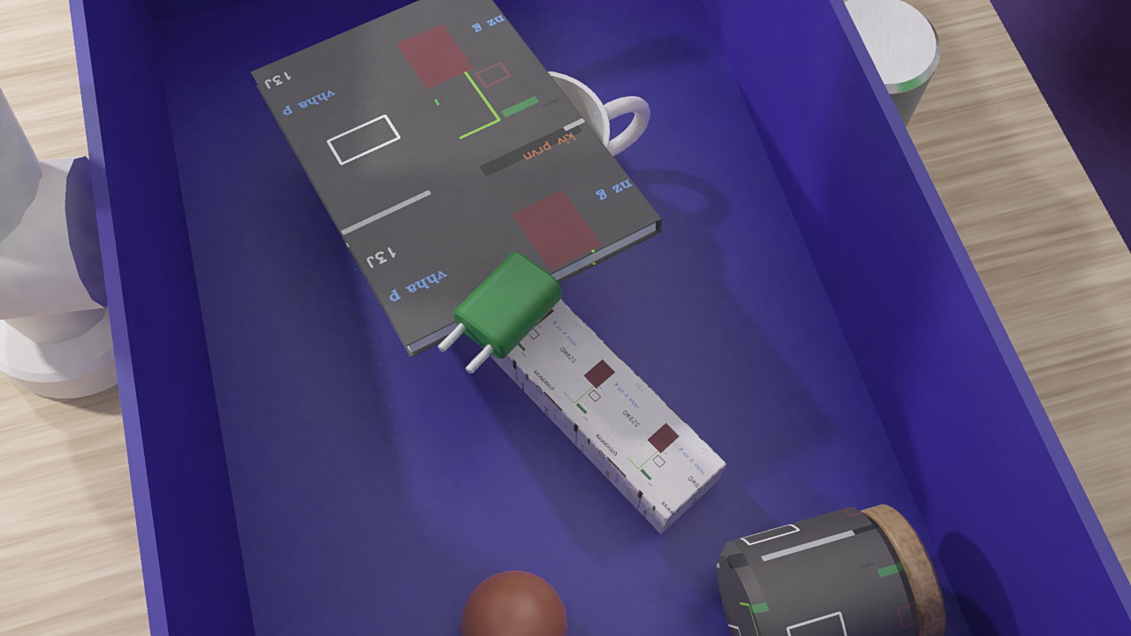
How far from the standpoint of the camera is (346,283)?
71.0 centimetres

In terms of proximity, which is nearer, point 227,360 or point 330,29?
point 227,360

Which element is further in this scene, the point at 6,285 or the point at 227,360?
the point at 227,360

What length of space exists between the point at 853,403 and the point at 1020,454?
165mm

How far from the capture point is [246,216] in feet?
2.39

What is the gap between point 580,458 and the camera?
0.66 m

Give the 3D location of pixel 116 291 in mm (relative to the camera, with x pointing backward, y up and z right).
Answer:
(-521, 12, -211)

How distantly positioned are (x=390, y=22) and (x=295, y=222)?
0.14 meters

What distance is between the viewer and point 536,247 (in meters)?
0.60

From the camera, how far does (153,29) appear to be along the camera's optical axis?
78.7cm

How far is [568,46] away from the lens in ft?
2.59

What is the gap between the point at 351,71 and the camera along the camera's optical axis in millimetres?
677

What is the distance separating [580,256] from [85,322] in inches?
11.70

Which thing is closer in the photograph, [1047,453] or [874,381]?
[1047,453]

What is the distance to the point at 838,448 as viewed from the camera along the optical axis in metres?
0.67

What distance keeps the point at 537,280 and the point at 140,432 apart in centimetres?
20.2

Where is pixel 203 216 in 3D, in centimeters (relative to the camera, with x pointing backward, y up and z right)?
(-72.9, 6.6, -23.8)
